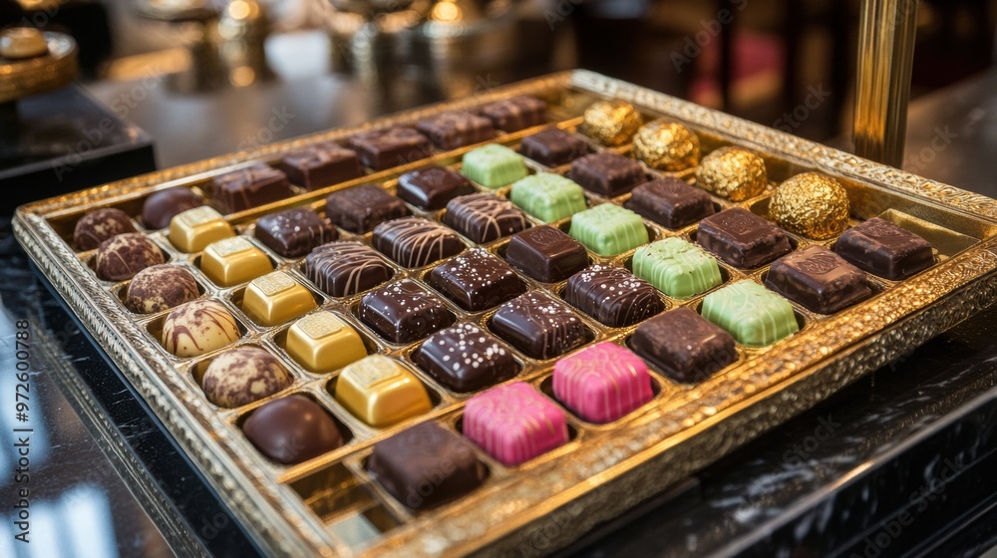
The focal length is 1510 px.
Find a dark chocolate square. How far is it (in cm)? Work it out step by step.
Location: (426, 465)
Opposite edges: (367, 462), (487, 469)
Apparent size = √((487 − 367)² + (469 − 462)²) = 120 px
Actual size ≈ 3.2 cm
Distance = focal length × actual size ÷ apparent size = 1510 × 3.2 ÷ 120 = 40.3 cm
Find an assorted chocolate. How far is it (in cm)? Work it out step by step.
Location: (884, 249)
Opposite edges: (837, 239), (933, 260)
Apparent size = √((933 − 837)² + (260 − 239)²) = 98 px
Actual size ≈ 3.2 cm
Distance = focal length × actual size ÷ apparent size = 1510 × 3.2 ÷ 98 = 49.3 cm
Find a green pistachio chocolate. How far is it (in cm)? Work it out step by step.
Location: (751, 313)
Opposite edges: (703, 299), (799, 328)
Apparent size = √((799 − 703)² + (328 − 299)²) = 100 px
Actual size ≈ 3.1 cm
Distance = focal length × actual size ÷ apparent size = 1510 × 3.1 ÷ 100 = 46.8 cm
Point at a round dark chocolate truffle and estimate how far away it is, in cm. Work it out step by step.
Location: (292, 429)
Opposite edges: (242, 425), (342, 434)
Apparent size = √((342 − 242)² + (434 − 425)²) = 100 px
Actual size ≈ 2.8 cm
Distance = focal length × actual size ÷ apparent size = 1510 × 2.8 ÷ 100 = 42.3 cm
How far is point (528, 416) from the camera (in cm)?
42.0
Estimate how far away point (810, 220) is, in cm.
52.6
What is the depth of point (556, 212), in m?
0.56
